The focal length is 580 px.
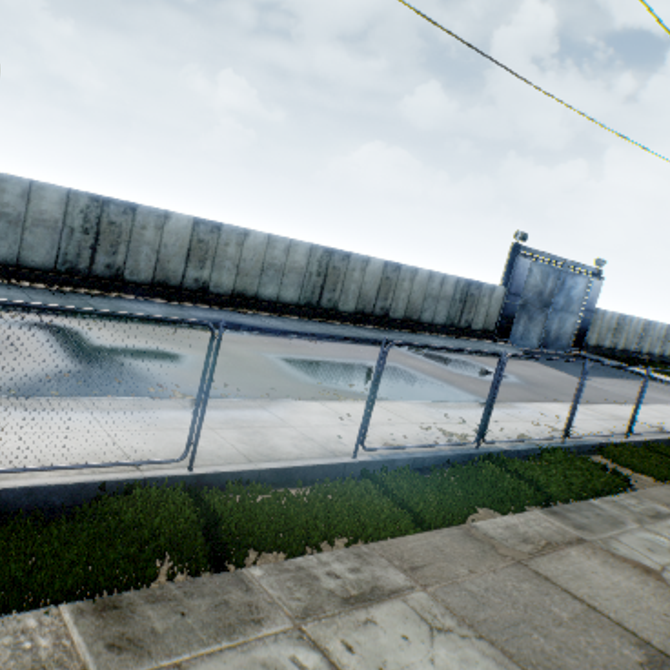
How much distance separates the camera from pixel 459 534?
8.73 metres

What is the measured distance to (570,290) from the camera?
139ft

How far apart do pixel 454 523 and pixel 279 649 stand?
4623 millimetres

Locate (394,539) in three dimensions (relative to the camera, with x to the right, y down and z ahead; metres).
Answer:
(0.72, 2.66, 7.97)

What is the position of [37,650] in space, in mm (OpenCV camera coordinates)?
(-2321, 2446, 4381)

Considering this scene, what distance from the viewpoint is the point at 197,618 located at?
532cm

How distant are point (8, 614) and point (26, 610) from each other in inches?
5.6

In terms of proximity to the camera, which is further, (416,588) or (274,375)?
(274,375)

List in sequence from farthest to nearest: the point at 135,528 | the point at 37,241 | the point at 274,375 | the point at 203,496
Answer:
the point at 37,241 → the point at 274,375 → the point at 203,496 → the point at 135,528

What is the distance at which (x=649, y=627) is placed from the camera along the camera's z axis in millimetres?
7708

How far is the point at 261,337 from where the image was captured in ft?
67.6

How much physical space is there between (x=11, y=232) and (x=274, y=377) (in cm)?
1003

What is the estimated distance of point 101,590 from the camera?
5437mm

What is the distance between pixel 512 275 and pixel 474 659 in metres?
33.1

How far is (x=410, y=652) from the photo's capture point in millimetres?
5815

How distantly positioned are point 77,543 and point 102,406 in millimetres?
3966

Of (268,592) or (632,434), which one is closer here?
(268,592)

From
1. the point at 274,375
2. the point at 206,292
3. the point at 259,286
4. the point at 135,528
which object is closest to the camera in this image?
the point at 135,528

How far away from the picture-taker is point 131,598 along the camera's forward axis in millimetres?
5293

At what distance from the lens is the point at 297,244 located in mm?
25478

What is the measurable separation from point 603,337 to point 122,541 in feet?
157

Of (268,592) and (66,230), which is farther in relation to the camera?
(66,230)

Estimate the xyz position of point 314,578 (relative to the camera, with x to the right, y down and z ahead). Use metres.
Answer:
(-0.27, 2.63, 6.53)
